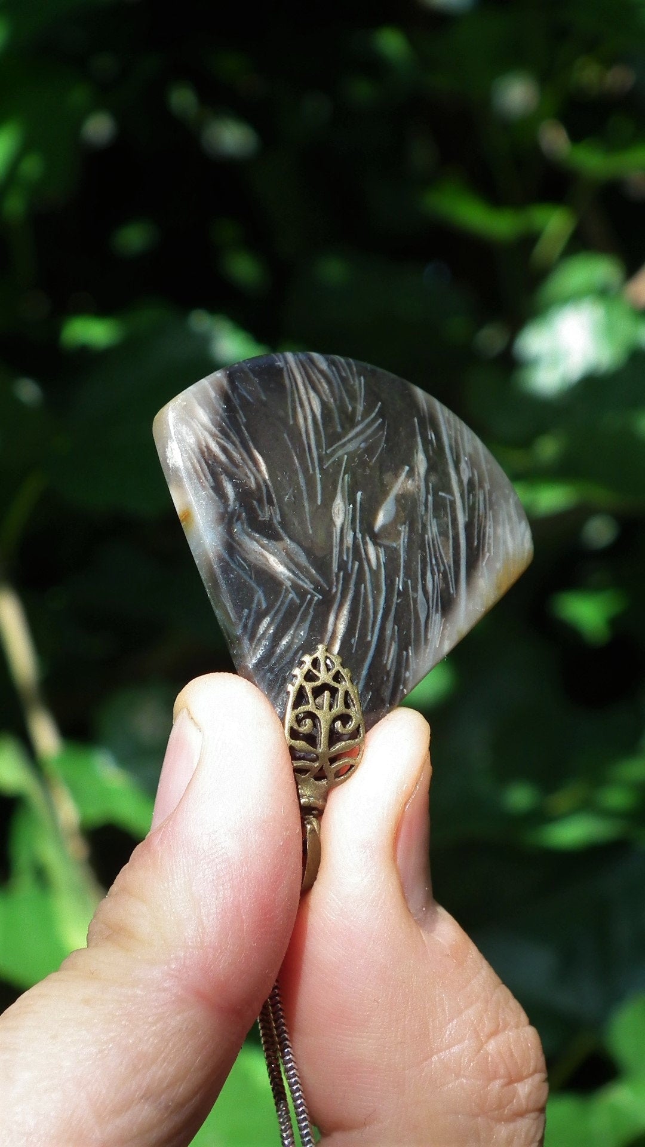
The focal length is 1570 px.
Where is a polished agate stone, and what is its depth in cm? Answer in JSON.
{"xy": [337, 520], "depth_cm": 19.1}
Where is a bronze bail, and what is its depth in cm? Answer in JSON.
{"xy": [322, 742], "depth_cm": 18.2}
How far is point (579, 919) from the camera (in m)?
0.267
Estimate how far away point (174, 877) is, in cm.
16.8
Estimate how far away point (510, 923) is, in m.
0.270
